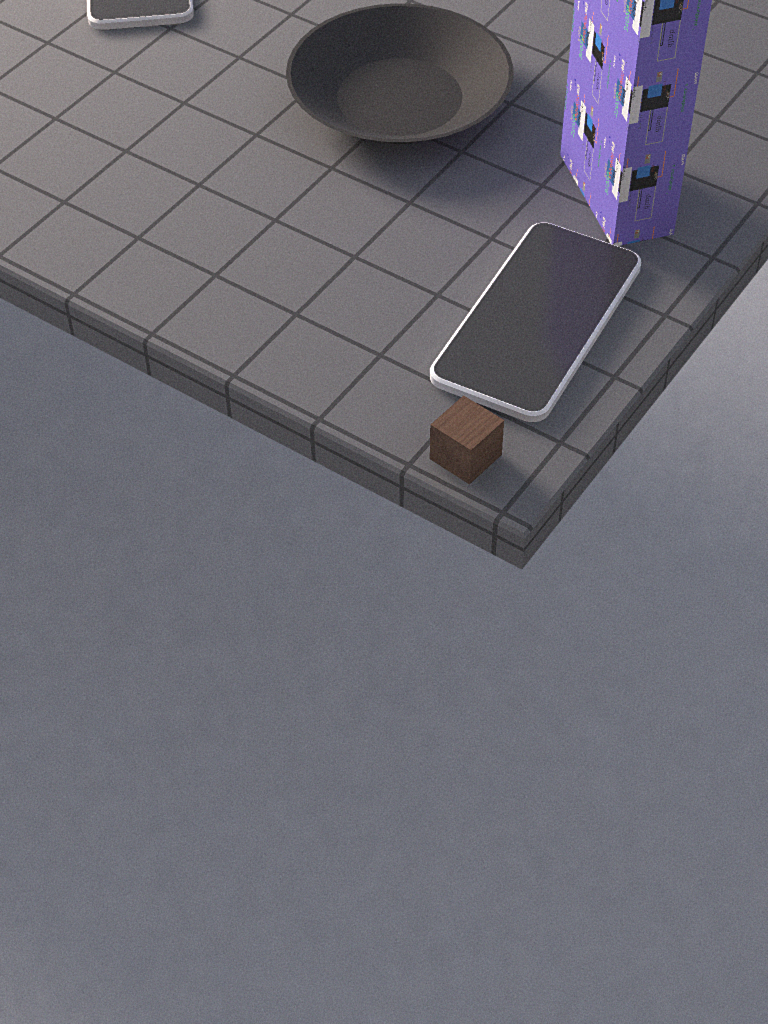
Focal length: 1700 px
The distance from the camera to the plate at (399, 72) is 1.118 m.
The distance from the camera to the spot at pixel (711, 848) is 1.499 m.
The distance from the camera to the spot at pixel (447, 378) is 0.936 m.
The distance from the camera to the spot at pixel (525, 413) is 0.921 m.
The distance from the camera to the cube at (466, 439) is 0.882 m.
